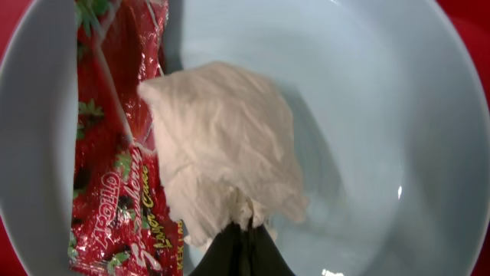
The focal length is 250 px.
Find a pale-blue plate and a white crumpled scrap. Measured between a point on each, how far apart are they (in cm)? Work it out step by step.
Pale-blue plate: pixel (367, 115), depth ≈ 9.1 cm
White crumpled scrap: pixel (222, 146), depth ≈ 7.9 cm
Difference in the image plane ≈ 5.4 cm
Depth difference = 9.1 - 7.9 = 1.2 cm
Total distance = √(difference in the image plane² + depth difference²) = √(5.4² + 1.2²) = 5.5 cm
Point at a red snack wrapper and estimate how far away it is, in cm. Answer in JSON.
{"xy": [115, 153], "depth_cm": 10.6}
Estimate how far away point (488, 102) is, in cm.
8.9
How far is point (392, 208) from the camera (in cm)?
9.3
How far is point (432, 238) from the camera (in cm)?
8.5
